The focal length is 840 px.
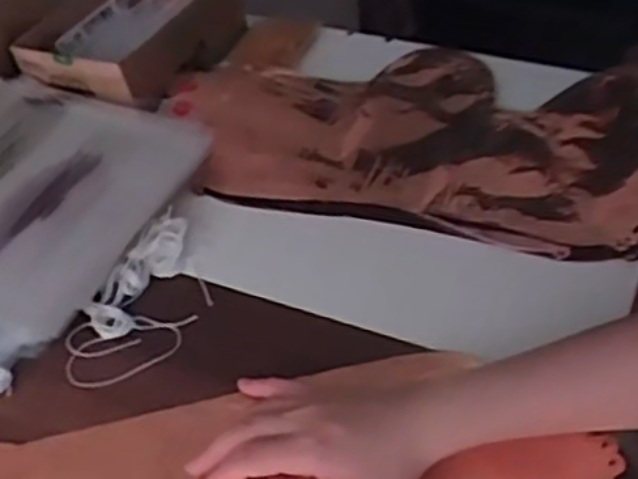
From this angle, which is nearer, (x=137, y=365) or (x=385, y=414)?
(x=385, y=414)

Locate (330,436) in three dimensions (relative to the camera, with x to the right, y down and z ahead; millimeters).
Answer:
(6, 110, 469)

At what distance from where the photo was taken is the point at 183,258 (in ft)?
2.12

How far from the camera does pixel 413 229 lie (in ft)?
2.15

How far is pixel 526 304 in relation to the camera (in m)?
0.67

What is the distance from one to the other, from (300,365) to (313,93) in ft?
1.04

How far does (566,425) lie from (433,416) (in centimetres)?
7.9

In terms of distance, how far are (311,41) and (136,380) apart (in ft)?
1.54

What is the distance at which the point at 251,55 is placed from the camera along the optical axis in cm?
84.7

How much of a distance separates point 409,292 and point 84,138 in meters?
0.30

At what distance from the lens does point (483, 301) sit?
670mm

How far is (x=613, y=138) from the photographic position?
0.72 m

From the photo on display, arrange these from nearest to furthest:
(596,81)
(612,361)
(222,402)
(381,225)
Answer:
(612,361) → (222,402) → (381,225) → (596,81)

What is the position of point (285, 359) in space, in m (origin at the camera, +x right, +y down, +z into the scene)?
(-0.023, 0.082, 0.575)

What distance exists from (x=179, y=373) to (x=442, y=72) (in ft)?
1.37

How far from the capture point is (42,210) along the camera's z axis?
0.65m

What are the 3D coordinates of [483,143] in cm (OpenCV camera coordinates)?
(14.5, -8.5, 73.4)

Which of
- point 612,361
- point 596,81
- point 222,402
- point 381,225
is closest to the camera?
point 612,361

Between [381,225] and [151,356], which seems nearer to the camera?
[151,356]

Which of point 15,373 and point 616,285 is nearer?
point 15,373

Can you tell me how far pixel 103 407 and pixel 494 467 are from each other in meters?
0.26

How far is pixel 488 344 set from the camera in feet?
2.27

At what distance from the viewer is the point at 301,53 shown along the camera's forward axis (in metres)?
0.91
